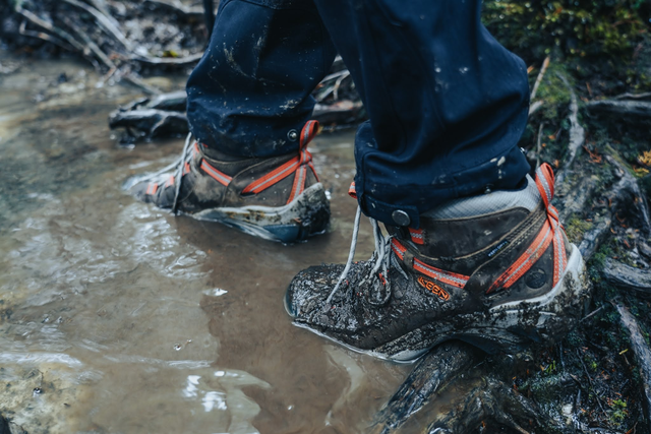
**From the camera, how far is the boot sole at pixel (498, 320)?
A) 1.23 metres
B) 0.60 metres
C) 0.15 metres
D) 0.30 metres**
B

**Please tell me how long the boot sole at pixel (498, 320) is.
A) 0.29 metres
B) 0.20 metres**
A

